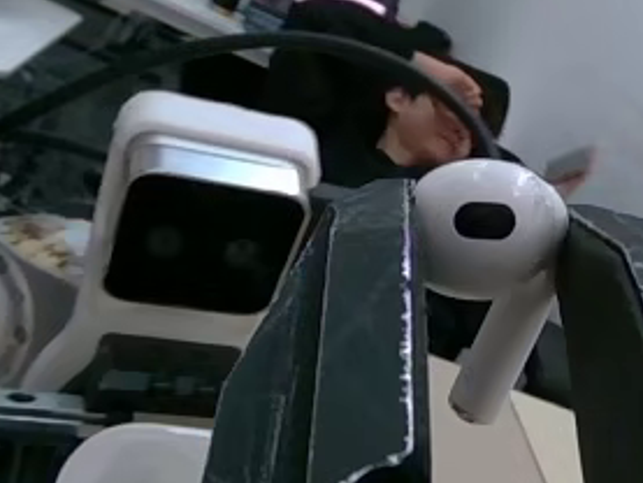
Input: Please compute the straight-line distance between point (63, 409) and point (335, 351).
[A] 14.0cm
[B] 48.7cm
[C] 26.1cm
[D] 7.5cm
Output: [A] 14.0cm
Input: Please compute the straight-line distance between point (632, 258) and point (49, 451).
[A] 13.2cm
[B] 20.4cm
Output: [A] 13.2cm
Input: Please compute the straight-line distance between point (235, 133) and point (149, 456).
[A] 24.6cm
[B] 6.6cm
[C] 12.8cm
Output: [B] 6.6cm
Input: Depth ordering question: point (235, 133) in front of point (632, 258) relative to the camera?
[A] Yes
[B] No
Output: [B] No
